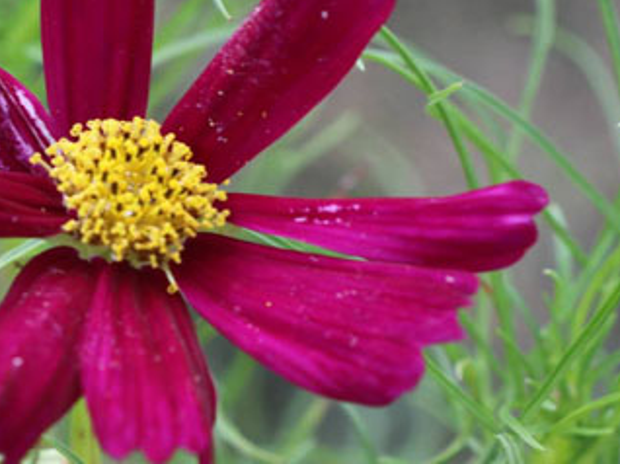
the magenta petal at 408,225 z distance from camera: 15.3cm
grip width for the flower disc florets at 131,190: 1.4cm
